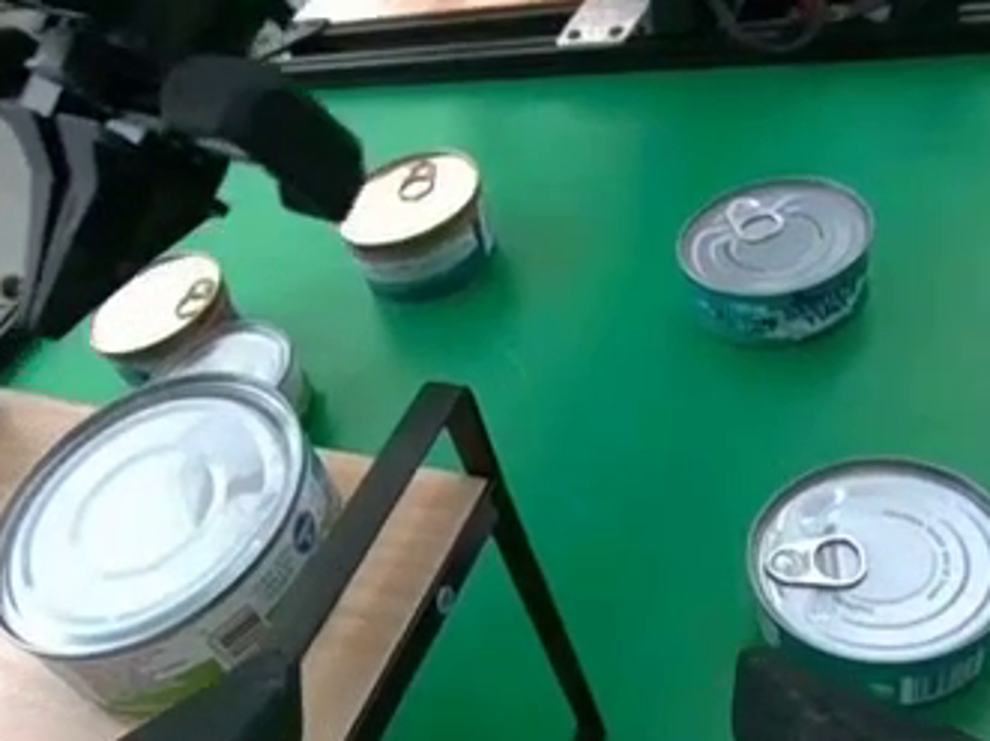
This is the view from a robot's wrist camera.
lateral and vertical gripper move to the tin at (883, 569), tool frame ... 13.9cm right; 7.1cm down.
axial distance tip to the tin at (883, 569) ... 20.1cm.
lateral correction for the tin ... 13.9cm right.
